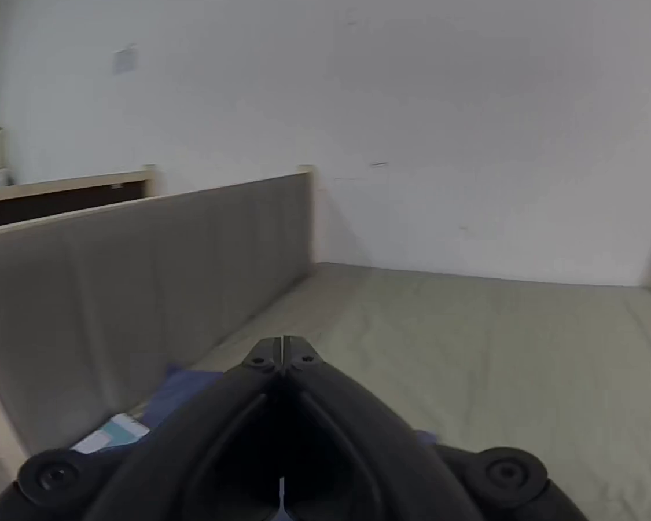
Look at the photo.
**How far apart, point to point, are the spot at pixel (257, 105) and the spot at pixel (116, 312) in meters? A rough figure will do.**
The direct distance between the spot at pixel (257, 105) and the spot at pixel (116, 312) works out to 1.1 meters.

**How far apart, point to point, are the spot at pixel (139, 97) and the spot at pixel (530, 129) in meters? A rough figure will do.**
The direct distance between the spot at pixel (139, 97) and the spot at pixel (530, 129) works out to 1.8 meters.

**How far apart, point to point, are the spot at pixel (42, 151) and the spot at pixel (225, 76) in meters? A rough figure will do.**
The direct distance between the spot at pixel (42, 151) and the spot at pixel (225, 76) works out to 2.0 meters.

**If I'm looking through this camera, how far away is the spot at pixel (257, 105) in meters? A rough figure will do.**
The z-distance from the camera to the spot at pixel (257, 105) is 1.2 meters.

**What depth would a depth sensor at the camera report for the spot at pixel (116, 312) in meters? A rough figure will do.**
Seen from the camera, the spot at pixel (116, 312) lies at a depth of 0.4 meters.

